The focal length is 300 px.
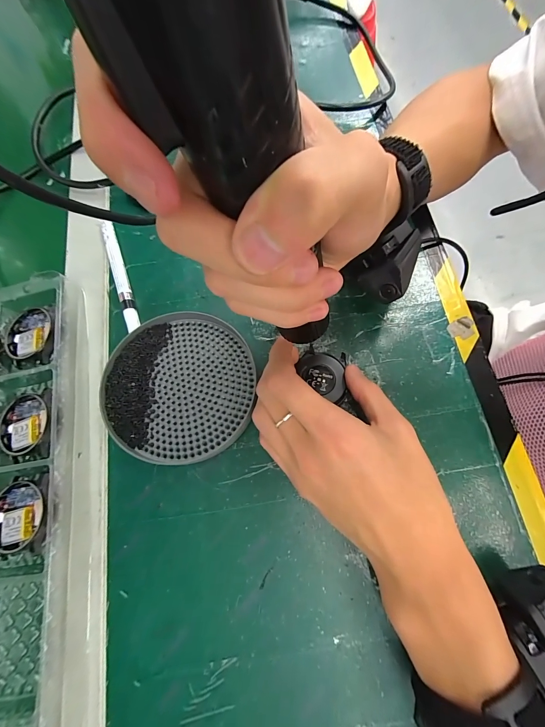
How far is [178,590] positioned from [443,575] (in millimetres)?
162

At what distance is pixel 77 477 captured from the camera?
222 millimetres

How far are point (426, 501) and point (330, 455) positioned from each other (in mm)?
58

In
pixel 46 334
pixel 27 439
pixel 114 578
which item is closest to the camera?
pixel 114 578

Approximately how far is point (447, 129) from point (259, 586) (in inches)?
13.60

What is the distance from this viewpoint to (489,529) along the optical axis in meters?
0.186

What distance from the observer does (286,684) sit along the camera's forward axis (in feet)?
0.557

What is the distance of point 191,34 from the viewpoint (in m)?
0.078

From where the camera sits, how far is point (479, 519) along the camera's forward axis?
18.9 centimetres

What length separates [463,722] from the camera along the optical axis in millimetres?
128

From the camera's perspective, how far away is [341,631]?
176mm

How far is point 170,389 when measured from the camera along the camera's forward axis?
0.233m

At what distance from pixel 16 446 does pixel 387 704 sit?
0.298 m

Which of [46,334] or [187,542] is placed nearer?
[187,542]

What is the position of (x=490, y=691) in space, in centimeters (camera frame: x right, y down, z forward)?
(9.6, 14.5, 12.0)

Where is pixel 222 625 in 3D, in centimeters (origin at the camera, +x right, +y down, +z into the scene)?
(-3.1, 16.8, 18.4)

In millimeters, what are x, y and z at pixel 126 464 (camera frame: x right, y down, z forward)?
(-108, 77, 224)

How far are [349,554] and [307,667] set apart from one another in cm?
6.8

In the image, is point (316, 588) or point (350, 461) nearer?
point (350, 461)

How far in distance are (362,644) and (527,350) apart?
14.58 inches

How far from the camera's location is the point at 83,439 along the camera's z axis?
23.2 centimetres

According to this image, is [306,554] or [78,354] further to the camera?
[78,354]

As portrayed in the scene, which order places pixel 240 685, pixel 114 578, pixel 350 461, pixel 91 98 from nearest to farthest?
pixel 91 98 < pixel 350 461 < pixel 240 685 < pixel 114 578
